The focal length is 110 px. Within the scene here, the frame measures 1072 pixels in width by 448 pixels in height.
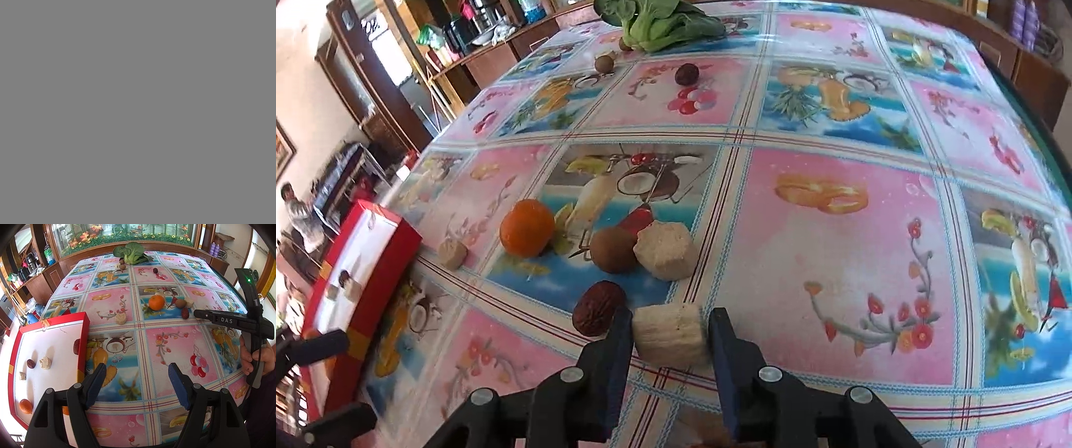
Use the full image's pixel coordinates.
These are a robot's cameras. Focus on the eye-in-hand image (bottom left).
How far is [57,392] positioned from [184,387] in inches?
4.17

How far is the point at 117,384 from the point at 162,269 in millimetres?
395

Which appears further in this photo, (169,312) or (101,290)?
(101,290)

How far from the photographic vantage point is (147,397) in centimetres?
13.5

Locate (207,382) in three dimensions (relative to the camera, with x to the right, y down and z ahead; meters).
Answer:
(0.121, 0.077, 0.140)

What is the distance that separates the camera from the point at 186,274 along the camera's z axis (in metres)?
0.319

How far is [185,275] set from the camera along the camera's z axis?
31.5cm

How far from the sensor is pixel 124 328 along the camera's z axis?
0.199m

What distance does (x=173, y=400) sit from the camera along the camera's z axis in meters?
0.130

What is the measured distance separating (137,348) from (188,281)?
0.292 m

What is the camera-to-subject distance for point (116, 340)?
0.186 m

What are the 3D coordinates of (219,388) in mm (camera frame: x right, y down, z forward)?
(148, 91, 131)

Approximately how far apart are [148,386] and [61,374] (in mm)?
145

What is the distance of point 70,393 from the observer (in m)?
0.060

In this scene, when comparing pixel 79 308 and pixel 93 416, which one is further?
pixel 79 308

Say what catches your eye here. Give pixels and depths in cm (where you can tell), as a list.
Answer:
- pale cut chunk [45,362]
- red tray [82,334]: 15.5 cm
- orange fruit [26,406]
- dark date [31,364]
- tabletop [172,344]: 17.9 cm

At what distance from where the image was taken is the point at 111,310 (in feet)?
0.731

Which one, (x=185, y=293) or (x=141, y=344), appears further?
(x=185, y=293)
